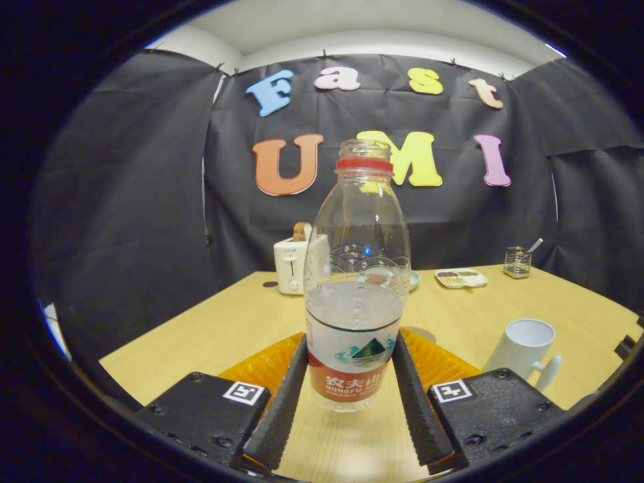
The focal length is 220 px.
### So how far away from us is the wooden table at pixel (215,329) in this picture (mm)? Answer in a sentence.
The depth of the wooden table at pixel (215,329) is 389 mm.

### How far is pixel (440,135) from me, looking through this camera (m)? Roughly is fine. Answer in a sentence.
From where the picture was taken, pixel (440,135) is about 0.77 m away.

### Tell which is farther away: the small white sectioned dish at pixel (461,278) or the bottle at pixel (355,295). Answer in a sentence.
Of the pair the small white sectioned dish at pixel (461,278) and the bottle at pixel (355,295), the one farther out is the small white sectioned dish.

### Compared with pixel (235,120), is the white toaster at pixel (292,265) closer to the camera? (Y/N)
Y

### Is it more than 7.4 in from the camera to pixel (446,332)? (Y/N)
Y

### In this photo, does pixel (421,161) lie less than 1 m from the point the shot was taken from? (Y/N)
Y

